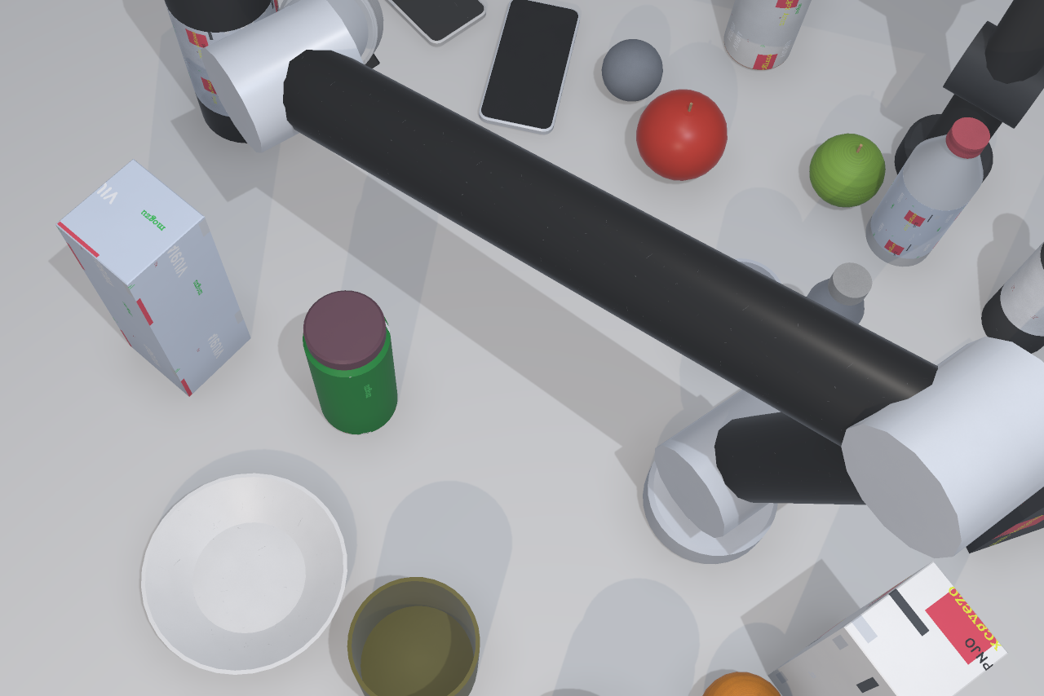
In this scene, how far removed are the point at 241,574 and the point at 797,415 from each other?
0.484 m

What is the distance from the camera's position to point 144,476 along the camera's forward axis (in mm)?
943

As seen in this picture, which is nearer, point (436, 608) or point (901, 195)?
point (436, 608)

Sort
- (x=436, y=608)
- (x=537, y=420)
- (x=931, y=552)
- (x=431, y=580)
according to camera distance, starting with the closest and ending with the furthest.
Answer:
1. (x=931, y=552)
2. (x=431, y=580)
3. (x=436, y=608)
4. (x=537, y=420)

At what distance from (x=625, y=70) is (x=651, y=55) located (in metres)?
0.028

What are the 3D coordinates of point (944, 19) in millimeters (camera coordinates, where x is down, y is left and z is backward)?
(-327, -421, -1176)

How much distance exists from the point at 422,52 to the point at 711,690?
640 millimetres

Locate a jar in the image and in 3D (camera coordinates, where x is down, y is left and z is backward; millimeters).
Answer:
(351, 361), at (10, 121, -834)

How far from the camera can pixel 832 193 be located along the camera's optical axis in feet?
3.424

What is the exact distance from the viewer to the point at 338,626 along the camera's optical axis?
2.960ft

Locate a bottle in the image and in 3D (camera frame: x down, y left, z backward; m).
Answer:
[928, 194], at (-0.125, -0.330, -0.956)

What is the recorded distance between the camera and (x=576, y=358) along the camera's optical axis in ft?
3.295

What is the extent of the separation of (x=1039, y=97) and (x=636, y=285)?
0.689 m

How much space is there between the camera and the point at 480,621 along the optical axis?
909mm

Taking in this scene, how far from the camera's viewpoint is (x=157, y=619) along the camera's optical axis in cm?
87.5

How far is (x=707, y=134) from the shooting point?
102.3cm

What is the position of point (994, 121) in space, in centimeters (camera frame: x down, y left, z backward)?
(-19.1, -39.8, -99.2)

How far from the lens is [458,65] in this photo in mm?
1122

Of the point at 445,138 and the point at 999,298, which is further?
the point at 999,298
